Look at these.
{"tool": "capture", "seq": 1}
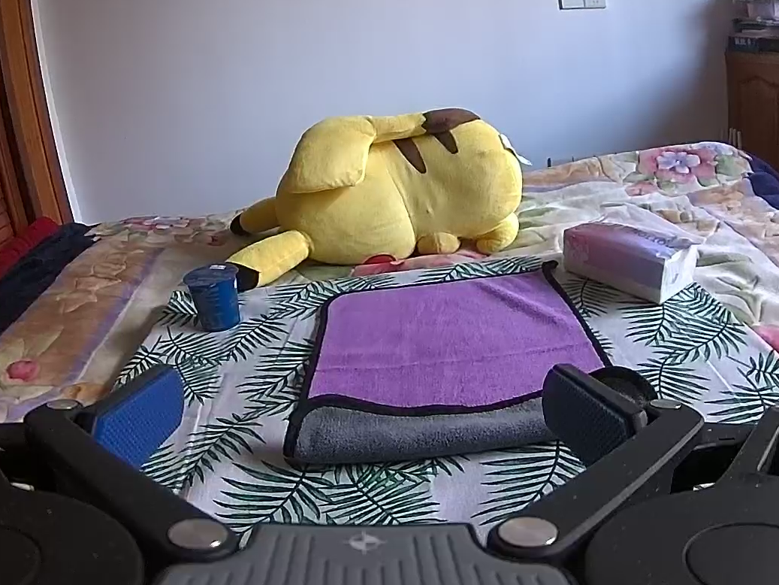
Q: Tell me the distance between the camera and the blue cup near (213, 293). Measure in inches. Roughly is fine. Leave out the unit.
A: 26
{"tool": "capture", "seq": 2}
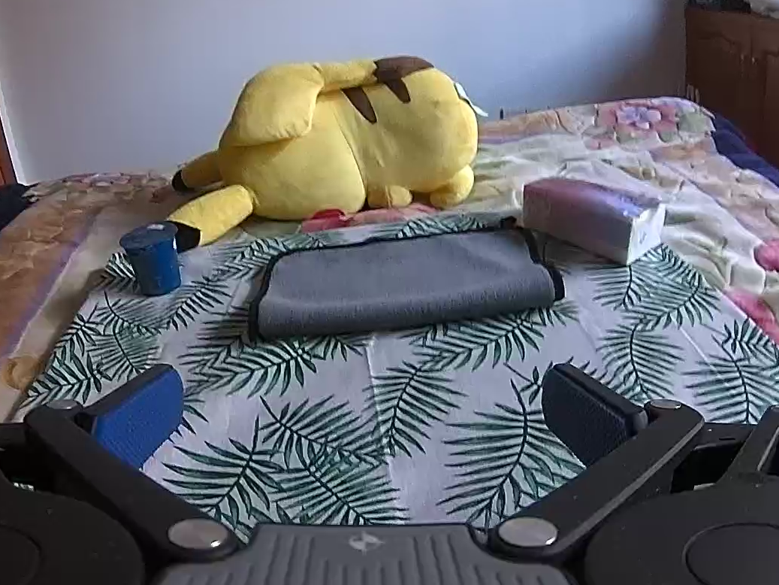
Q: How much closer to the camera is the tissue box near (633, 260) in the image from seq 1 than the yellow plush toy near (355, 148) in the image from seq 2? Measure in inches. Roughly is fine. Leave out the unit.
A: 8
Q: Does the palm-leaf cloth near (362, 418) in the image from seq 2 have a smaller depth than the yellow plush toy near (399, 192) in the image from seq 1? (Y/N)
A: Y
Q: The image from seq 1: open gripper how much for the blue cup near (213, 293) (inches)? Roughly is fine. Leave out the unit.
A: 2
